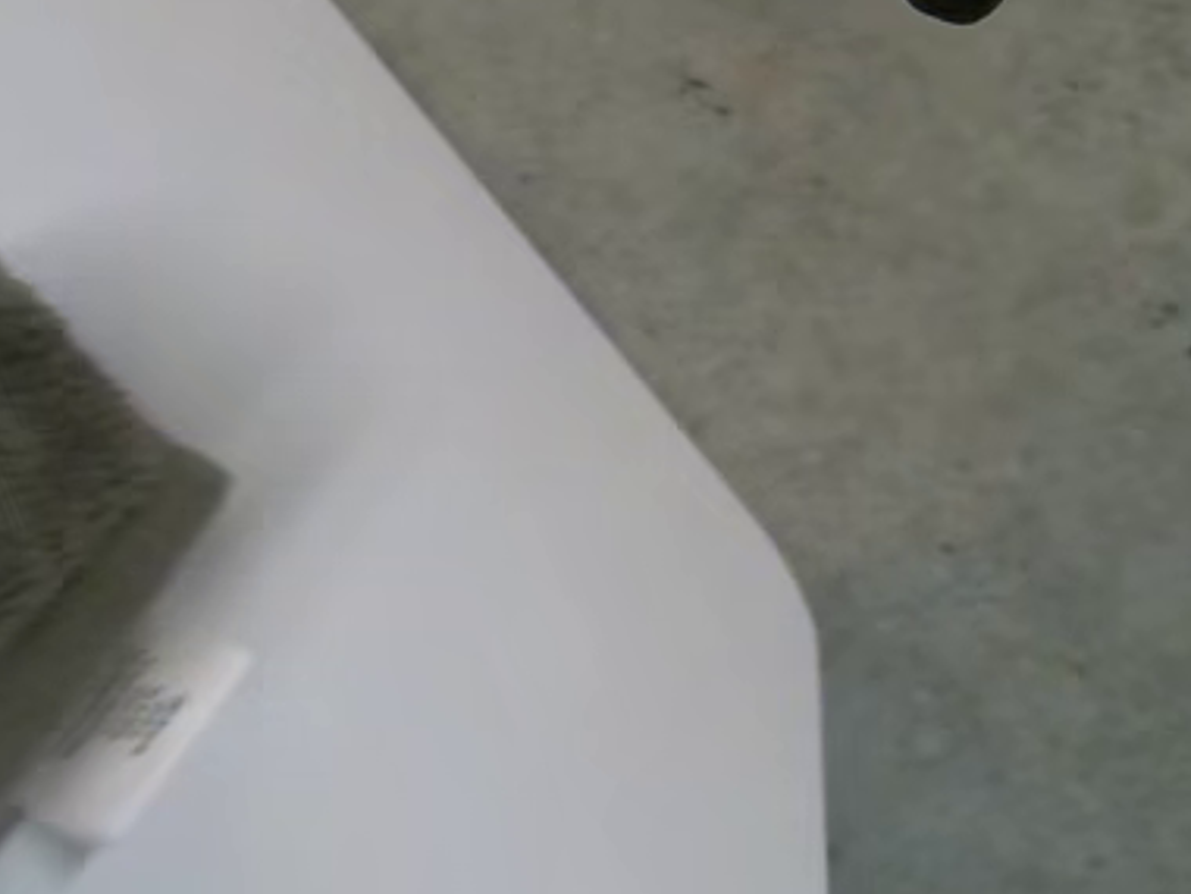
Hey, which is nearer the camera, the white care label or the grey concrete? white care label
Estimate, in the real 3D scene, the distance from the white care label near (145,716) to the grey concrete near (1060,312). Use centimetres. 45.6
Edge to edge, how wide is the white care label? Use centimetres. 2.3
